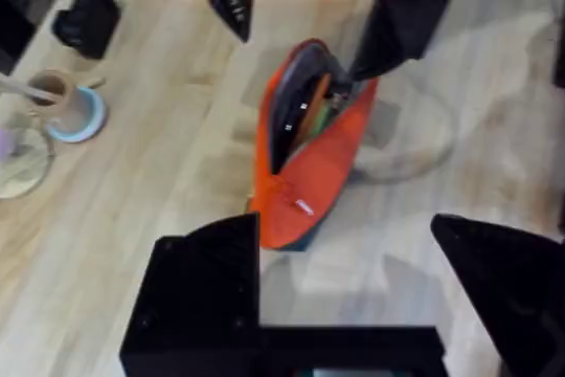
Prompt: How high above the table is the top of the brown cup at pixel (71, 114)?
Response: 6.7 centimeters

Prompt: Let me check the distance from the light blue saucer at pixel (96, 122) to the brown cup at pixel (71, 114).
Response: 3.4 centimeters

